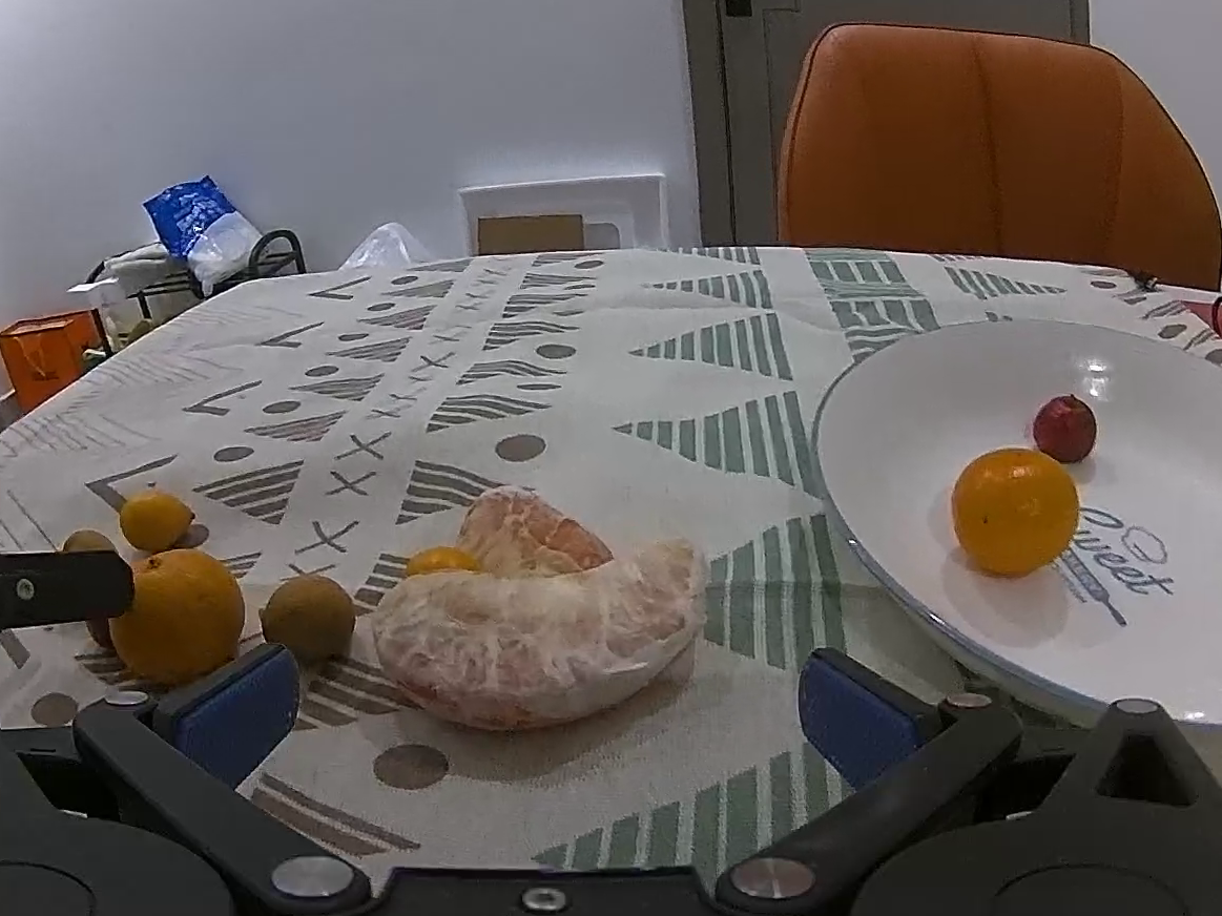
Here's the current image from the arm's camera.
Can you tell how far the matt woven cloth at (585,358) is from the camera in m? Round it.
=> 0.37 m
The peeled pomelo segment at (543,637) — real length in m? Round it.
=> 0.08 m
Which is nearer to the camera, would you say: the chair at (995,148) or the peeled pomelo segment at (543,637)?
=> The peeled pomelo segment
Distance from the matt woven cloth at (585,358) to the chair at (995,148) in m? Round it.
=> 0.57 m
